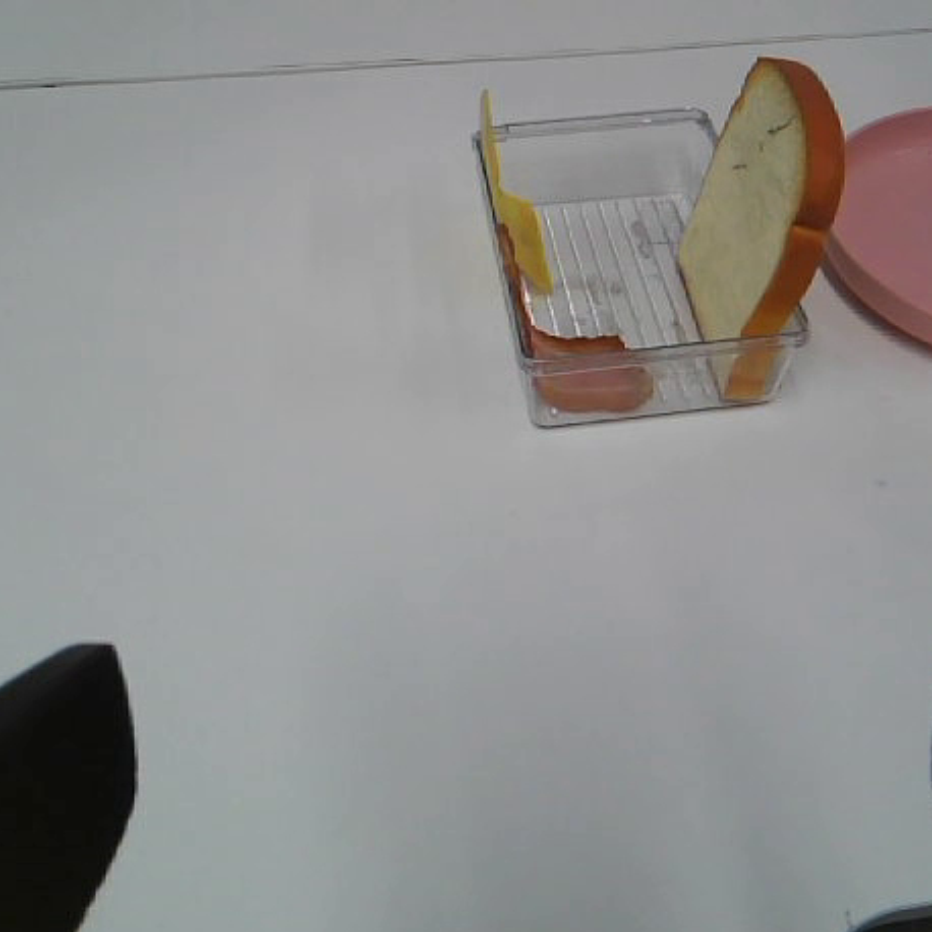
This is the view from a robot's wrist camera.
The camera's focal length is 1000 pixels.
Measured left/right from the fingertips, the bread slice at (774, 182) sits 109 millimetres to the right.
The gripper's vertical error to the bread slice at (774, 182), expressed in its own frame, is 24 millimetres up.
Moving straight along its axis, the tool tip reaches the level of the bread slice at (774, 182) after 345 millimetres.
